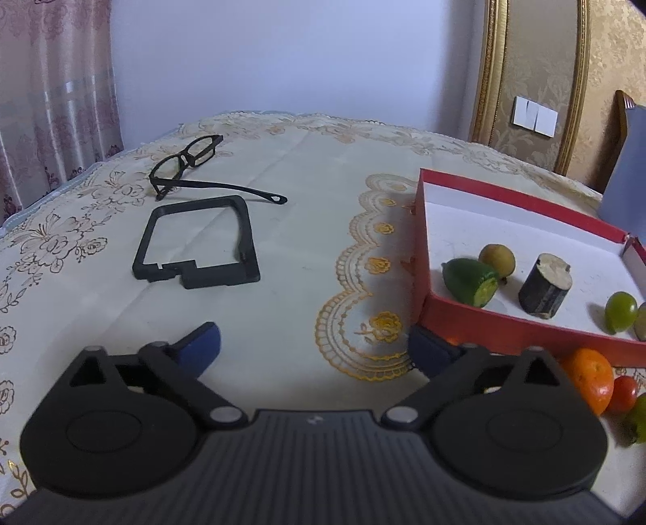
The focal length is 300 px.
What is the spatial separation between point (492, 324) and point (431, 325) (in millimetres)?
33

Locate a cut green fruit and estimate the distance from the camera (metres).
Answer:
[470,280], 0.163 metres

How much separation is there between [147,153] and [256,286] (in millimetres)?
361

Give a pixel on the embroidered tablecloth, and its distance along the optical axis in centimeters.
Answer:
(282,225), 24.7 centimeters

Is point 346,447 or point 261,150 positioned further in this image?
point 261,150

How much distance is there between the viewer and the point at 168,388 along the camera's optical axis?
6.8 centimetres

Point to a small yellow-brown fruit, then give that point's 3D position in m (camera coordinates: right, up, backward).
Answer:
[496, 260], at (0.126, -0.004, -0.182)

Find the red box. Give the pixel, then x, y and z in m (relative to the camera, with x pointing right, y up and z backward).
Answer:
(525, 323), at (0.107, -0.035, -0.123)

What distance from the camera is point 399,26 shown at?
0.652m

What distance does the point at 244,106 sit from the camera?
33.05 inches

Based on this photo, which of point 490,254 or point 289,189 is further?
point 289,189

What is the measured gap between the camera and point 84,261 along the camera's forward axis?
19.4cm

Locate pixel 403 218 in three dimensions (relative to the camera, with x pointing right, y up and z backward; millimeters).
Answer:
(81, 34, -265)

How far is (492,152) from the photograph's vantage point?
514 millimetres

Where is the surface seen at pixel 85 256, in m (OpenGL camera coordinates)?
(-0.192, -0.001, -0.199)

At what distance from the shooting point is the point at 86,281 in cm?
17.6

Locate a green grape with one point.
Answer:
(620, 311)

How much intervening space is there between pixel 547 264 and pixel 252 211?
0.243 metres

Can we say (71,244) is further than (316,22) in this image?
No

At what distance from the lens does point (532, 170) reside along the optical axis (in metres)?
0.465

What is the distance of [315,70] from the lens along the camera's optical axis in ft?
2.498

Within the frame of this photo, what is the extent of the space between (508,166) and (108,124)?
1.226m
